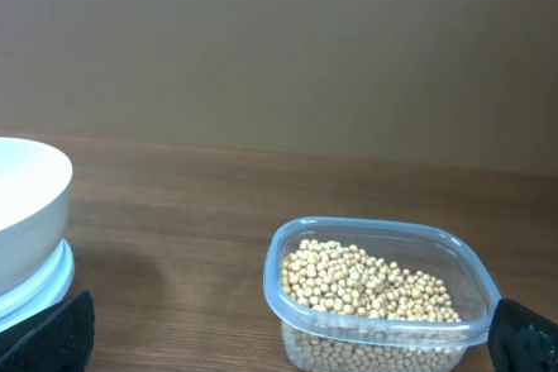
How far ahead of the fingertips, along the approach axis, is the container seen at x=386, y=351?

Looks like 117 mm.

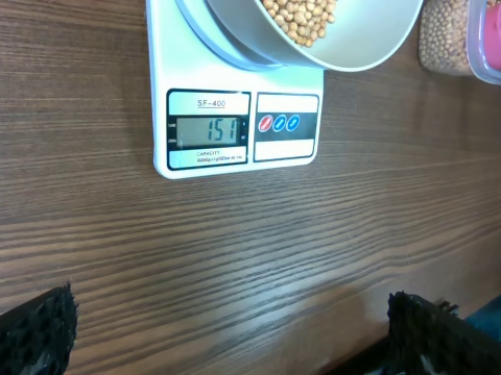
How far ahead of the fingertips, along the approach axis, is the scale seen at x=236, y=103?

Looks like 182 mm.

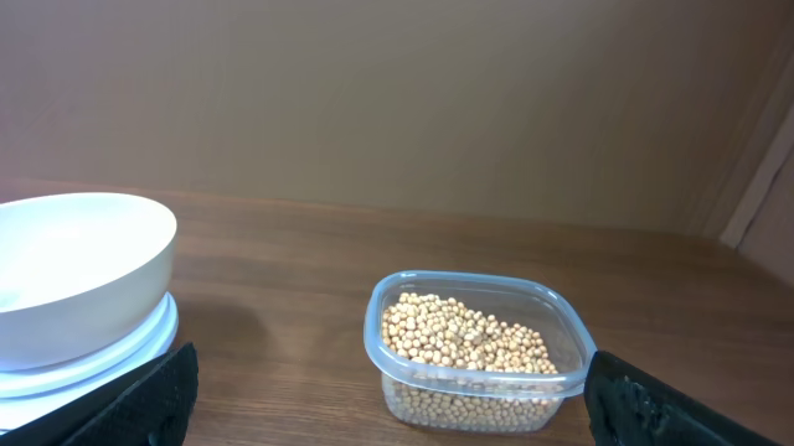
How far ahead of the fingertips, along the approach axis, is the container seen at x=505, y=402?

Looks like 116 mm.

